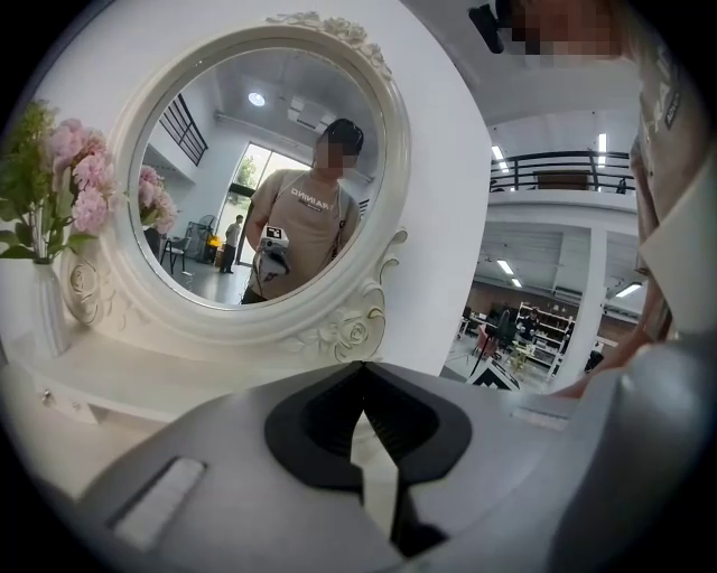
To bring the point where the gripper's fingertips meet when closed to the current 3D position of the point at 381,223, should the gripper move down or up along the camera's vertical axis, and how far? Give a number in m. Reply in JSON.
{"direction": "up", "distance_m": 0.165}

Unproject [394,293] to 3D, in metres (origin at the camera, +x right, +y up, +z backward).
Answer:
(0.081, -0.025, -0.395)

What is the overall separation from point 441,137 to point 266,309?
2.107 feet

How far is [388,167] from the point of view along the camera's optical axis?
0.963ft

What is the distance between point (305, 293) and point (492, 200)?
299.9cm

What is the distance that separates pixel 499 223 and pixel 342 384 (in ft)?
9.968

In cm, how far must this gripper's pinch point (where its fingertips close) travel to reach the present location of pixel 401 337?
37.5

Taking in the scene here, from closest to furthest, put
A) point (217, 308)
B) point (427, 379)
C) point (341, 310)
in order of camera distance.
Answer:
point (427, 379)
point (217, 308)
point (341, 310)

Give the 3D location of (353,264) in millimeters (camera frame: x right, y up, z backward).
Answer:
(-12, 33, -294)

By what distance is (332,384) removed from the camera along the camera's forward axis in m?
0.078

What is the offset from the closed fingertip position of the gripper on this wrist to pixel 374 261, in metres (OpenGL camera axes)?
(0.018, 0.094, -0.200)

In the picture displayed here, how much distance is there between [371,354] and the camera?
1.205ft

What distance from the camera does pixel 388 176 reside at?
0.973 feet

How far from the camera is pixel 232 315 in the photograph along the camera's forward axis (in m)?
0.221

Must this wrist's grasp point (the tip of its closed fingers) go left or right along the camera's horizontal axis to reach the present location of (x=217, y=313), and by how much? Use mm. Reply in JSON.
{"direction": "left", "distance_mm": 225}

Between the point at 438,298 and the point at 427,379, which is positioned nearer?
the point at 427,379

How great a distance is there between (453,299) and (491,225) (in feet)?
8.440

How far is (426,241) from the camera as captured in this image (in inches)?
16.78

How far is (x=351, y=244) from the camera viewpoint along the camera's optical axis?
298 mm

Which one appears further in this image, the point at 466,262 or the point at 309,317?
the point at 466,262

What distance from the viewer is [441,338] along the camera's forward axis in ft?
2.113

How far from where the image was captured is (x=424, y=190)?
380mm

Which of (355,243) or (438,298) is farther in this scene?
(438,298)

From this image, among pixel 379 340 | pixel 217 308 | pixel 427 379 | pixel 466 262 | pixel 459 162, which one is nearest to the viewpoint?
pixel 427 379

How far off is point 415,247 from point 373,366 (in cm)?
35.4

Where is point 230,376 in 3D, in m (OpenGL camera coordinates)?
(-0.219, -0.158, -0.221)

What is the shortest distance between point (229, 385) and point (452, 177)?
75.6cm
